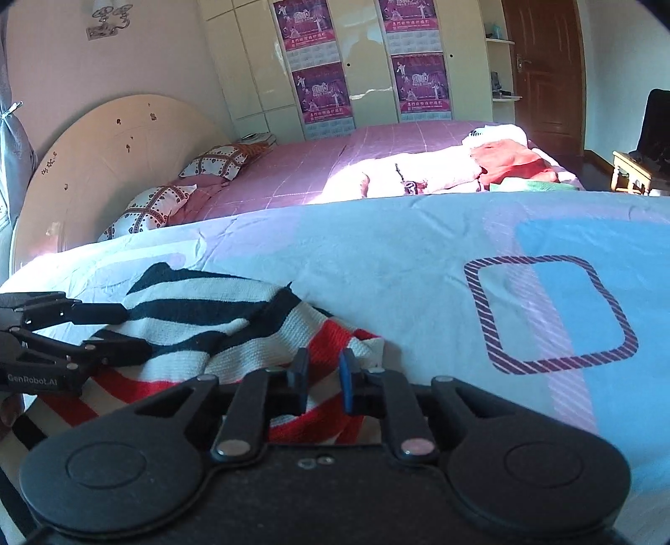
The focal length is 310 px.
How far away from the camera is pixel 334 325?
15.8 centimetres

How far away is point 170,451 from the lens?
0.052 m

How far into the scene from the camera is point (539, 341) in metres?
0.158

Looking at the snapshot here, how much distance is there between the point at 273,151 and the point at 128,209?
39.92 inches

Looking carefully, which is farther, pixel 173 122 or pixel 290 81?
pixel 290 81

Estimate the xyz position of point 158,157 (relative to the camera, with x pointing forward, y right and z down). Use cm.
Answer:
(151.1, -98.1, -75.0)

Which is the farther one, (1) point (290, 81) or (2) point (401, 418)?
(1) point (290, 81)

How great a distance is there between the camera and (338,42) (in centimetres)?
178.4

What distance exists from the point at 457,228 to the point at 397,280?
91 millimetres

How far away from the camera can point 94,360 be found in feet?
0.481

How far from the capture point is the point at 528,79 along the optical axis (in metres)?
1.944

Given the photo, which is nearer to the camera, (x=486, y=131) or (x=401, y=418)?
(x=401, y=418)

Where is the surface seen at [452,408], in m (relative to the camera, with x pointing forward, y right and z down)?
(0.070, 0.032, 0.031)

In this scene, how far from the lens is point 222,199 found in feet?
4.321

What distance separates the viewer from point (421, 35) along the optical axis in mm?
1633

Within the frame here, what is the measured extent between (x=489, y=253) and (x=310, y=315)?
16.3cm

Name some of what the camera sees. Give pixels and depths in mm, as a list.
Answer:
- glossy wardrobe doors (260, 59): 1927 mm

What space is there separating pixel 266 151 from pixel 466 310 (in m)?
1.955
